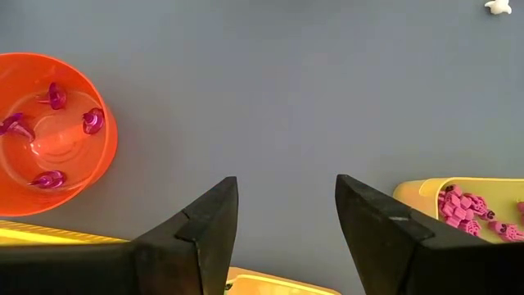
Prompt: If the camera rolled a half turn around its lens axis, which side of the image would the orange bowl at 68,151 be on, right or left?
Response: right

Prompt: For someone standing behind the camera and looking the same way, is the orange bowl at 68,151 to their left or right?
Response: left

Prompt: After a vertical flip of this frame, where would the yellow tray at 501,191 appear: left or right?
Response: right

